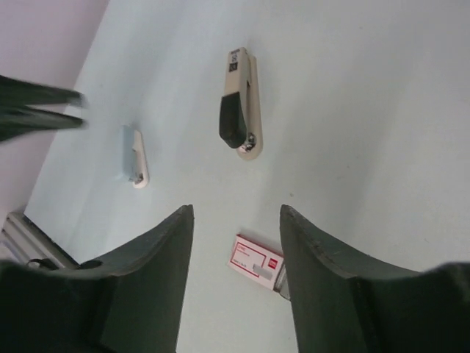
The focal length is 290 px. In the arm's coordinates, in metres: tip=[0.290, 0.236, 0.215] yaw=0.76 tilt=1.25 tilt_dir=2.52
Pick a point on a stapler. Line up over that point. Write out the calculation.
Stapler: at (240, 132)
Going straight down, the gripper lands at: (326, 240)
Offset right in the picture ≈ -0.071 m
Offset up in the picture ≈ 0.120 m
Picture right, in the arm's axes = (cos(yaw), sin(yaw)) = (cos(0.76), sin(0.76)) = (0.725, 0.689)
Picture up, in the arm's axes = (-sin(yaw), cos(yaw)) = (-0.689, 0.725)
Move = offset right · picture right + offset up · picture up = -0.071 · (0.725, 0.689) + 0.120 · (-0.689, 0.725) = (-0.134, 0.038) m
Goal = tip + move = (0.290, 0.236) + (-0.134, 0.038) = (0.156, 0.274) m
Distance to move = √((-0.134)² + 0.038²) = 0.139 m
Lined up before the move (within 0.02 m)? 0.139 ≥ 0.02, so no
